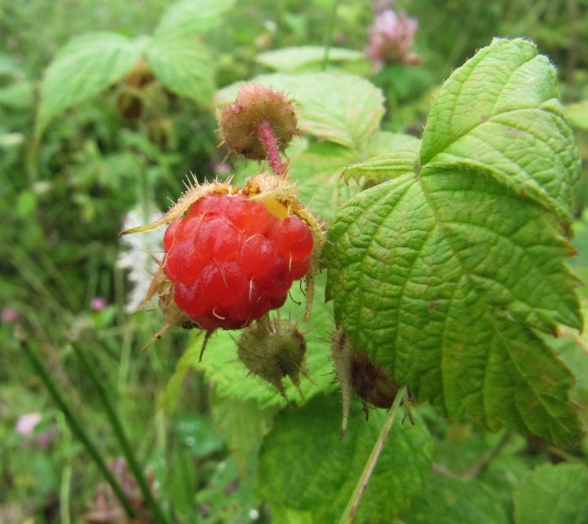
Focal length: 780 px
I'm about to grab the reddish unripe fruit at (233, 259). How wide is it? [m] Roughly 0.015 metres
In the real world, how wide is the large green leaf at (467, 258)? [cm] Roughly 2.5 centimetres
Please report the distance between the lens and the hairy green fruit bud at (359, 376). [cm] Roughly 8.8 centimetres
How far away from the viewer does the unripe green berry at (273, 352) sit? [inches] Roughly 3.5 inches
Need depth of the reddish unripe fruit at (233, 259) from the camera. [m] Roughly 0.078 metres
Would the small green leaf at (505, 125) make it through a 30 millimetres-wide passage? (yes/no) Yes
